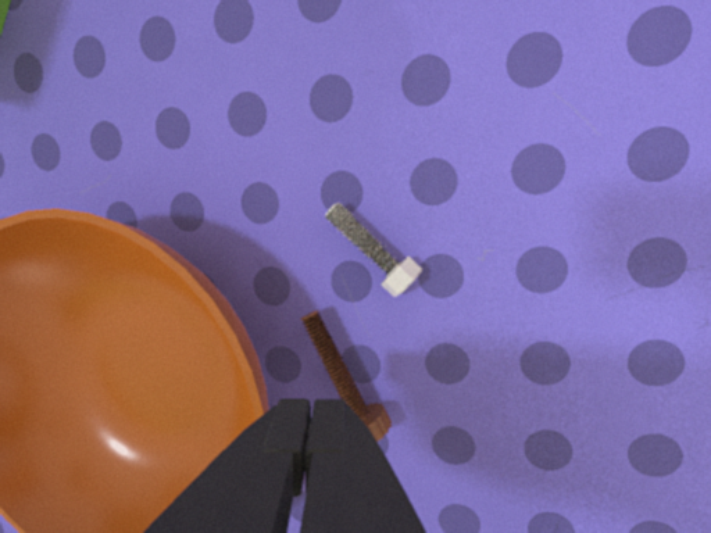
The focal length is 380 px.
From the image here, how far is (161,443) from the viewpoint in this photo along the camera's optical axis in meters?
0.175

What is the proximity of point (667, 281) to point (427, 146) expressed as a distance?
0.290ft

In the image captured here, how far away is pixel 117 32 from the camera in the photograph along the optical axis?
5.92 inches

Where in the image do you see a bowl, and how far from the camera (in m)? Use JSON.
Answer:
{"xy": [111, 374], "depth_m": 0.176}

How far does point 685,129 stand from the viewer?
0.368ft

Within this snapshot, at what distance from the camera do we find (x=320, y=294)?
0.488 feet

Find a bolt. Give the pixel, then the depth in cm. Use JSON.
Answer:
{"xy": [343, 379], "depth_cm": 13.9}

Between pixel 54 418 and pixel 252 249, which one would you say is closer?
pixel 252 249

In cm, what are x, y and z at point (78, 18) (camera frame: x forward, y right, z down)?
(15.3, -11.3, -10.1)

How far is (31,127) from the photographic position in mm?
168

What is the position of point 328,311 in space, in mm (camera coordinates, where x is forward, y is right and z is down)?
(149, -11, 18)

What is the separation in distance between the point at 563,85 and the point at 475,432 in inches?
4.89

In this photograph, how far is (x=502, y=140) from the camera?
12.4cm

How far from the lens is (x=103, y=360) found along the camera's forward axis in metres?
0.176

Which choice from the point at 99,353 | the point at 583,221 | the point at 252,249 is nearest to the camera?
the point at 583,221

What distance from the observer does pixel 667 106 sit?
11.2 cm

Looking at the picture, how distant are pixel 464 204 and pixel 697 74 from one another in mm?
74

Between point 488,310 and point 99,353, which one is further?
point 99,353

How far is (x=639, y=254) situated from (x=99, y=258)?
20.0cm
